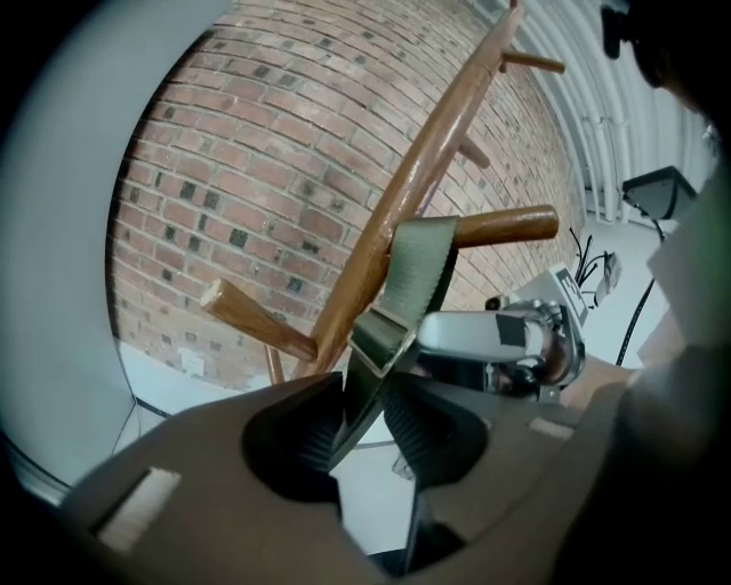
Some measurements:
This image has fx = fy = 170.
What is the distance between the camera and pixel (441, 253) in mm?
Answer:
92 millimeters
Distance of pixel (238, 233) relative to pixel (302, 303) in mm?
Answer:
247 millimeters
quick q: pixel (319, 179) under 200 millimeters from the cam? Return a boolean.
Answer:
false
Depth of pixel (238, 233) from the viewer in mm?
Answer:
352 millimeters
